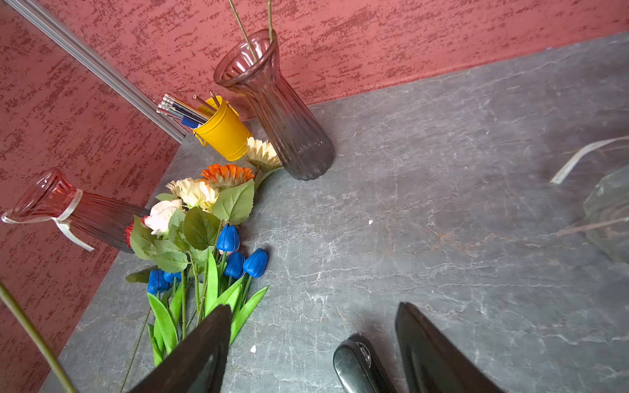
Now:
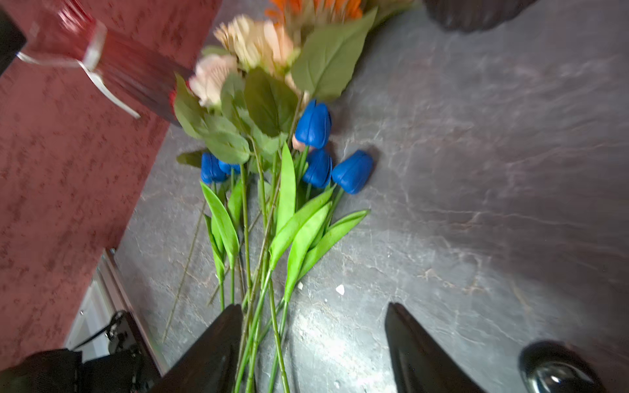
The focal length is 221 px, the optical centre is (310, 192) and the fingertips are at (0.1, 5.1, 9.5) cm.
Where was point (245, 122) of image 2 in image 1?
[185, 242]
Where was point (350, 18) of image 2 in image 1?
[246, 179]
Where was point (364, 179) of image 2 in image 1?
[263, 265]
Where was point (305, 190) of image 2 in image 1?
[227, 281]
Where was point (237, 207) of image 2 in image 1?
[177, 308]
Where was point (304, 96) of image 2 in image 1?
[224, 221]
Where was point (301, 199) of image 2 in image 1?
[223, 289]
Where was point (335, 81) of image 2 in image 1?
[243, 210]
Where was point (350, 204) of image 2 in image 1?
[257, 285]
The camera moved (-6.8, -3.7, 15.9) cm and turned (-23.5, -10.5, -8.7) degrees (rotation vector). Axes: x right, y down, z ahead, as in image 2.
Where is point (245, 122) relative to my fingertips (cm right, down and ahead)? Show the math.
In image 1: (185, 242)
Lens distortion: small, but non-square pixels can throw off triangulation
Depth by eye: about 26.2 cm
Right of the camera: about -7.7 cm
Down from the camera: about -7.7 cm
Offset = (right, down, depth) - fingertips = (-7.7, -7.7, 26.2) - (0.1, 5.1, 9.5) = (-7.8, -12.8, 16.7) cm
Between the fingers? no
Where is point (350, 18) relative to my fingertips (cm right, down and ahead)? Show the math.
In image 1: (246, 179)
Lens distortion: small, but non-square pixels can throw off triangulation
Depth by eye: about 21.5 cm
Right of the camera: about 3.9 cm
Down from the camera: about -15.8 cm
Offset = (right, down, depth) - fingertips = (3.9, -15.8, 21.5) - (0.1, 5.1, 9.5) = (3.8, -20.9, 12.0) cm
Between the fingers? no
